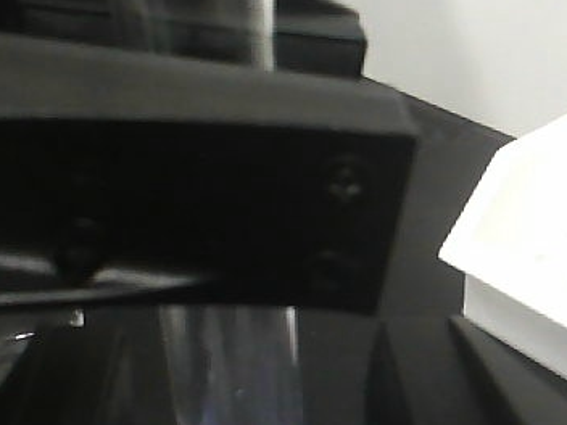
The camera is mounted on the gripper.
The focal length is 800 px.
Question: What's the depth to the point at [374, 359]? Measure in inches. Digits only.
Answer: 4

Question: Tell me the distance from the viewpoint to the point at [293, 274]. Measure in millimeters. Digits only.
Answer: 81

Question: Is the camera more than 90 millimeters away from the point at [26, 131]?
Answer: No.

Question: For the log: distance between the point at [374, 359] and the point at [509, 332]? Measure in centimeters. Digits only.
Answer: 43

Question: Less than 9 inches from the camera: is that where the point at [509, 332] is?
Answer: No.

